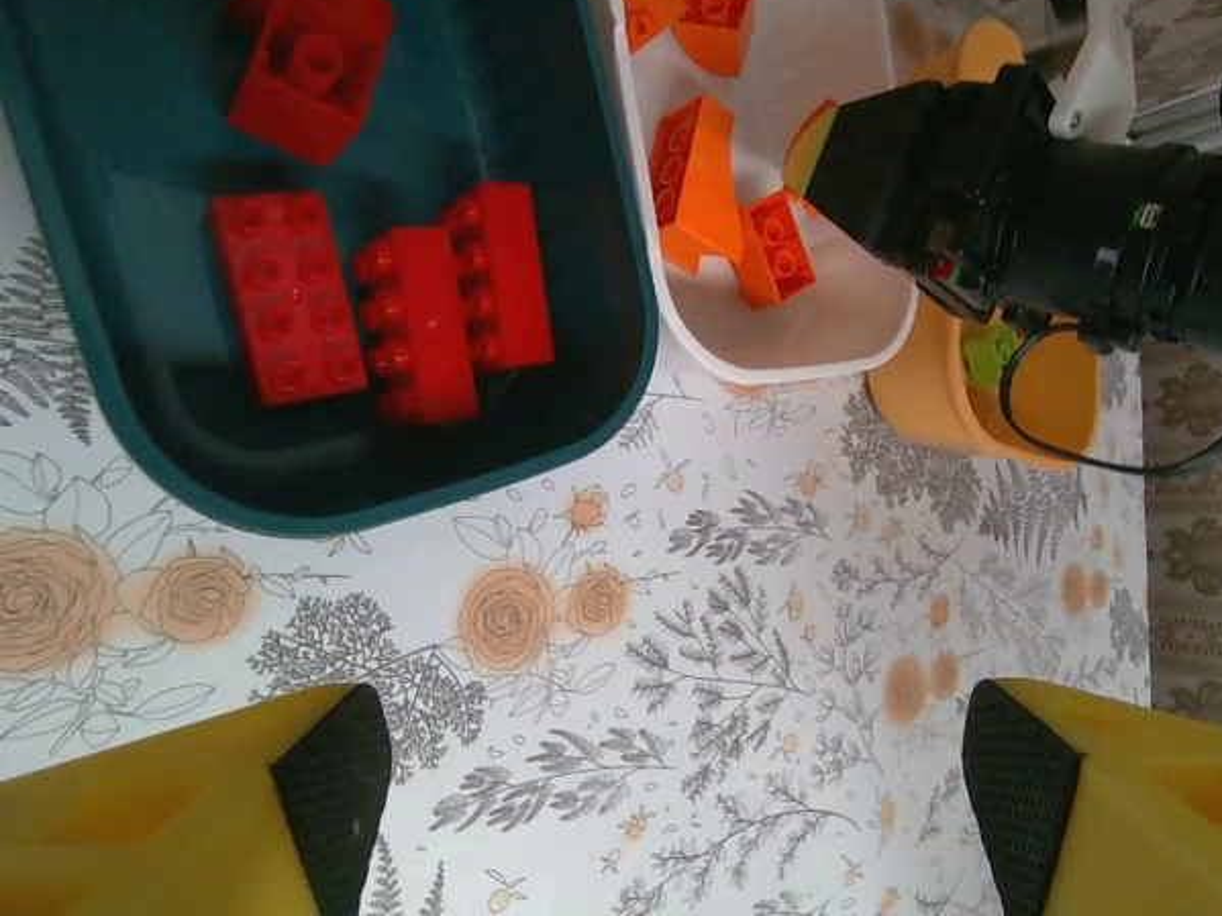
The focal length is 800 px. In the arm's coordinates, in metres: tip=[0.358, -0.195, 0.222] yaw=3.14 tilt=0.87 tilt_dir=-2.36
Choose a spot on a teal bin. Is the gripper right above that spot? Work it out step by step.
Teal bin: pixel (123, 406)
Going straight down, the gripper lands at: (260, 601)
Offset right in the image ≈ -0.045 m
Offset up in the image ≈ 0.051 m
Image right, in the arm's axes = (cos(yaw), sin(yaw)) = (cos(3.14), sin(3.14)) = (-1.000, 0.002)
Image up, in the arm's axes = (-sin(yaw), cos(yaw)) = (-0.002, -1.000)
Move = offset right · image right + offset up · image up = -0.045 · (-1.000, 0.002) + 0.051 · (-0.002, -1.000) = (0.045, -0.051) m
New position = tip + move = (0.358, -0.195) + (0.045, -0.051) = (0.403, -0.246) m
Distance to move = √(0.045² + (-0.051)²) = 0.068 m
Lined up (within 0.02 m)? 0.068 ≥ 0.02, so no
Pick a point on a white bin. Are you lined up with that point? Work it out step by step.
White bin: pixel (837, 21)
Going straight down, the gripper lands at: (260, 601)
Offset right in the image ≈ 0.244 m
Offset up in the image ≈ 0.270 m
Image right, in the arm's axes = (cos(yaw), sin(yaw)) = (cos(3.14), sin(3.14)) = (-1.000, 0.002)
Image up, in the arm's axes = (-sin(yaw), cos(yaw)) = (-0.002, -1.000)
Move = offset right · image right + offset up · image up = 0.244 · (-1.000, 0.002) + 0.270 · (-0.002, -1.000) = (-0.245, -0.270) m
New position = tip + move = (0.358, -0.195) + (-0.245, -0.270) = (0.113, -0.465) m
Distance to move = √((-0.245)² + (-0.270)²) = 0.365 m
Lined up (within 0.02 m)? 0.365 ≥ 0.02, so no
